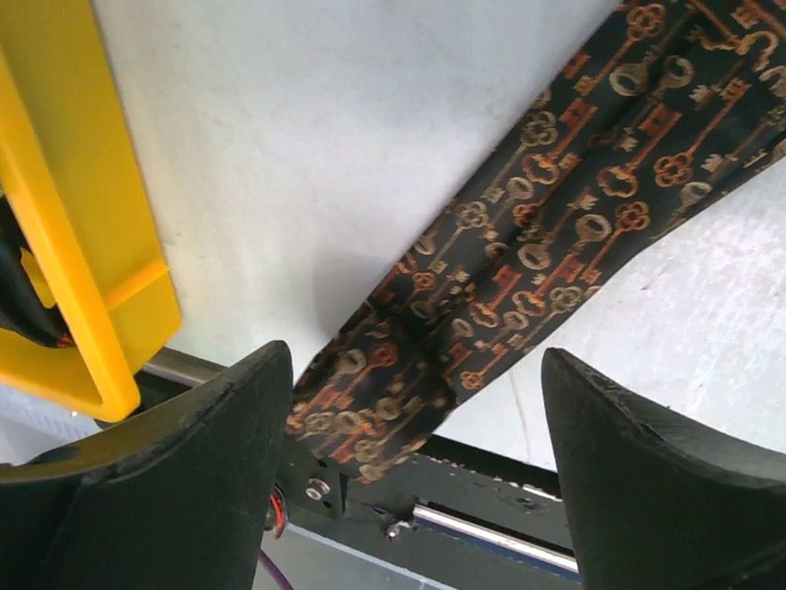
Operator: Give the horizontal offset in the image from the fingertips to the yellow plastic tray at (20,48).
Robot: Left: 12.9cm.
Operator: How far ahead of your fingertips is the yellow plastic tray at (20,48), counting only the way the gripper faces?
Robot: 9.1cm.
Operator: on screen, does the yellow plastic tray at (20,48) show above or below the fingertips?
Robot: Above.
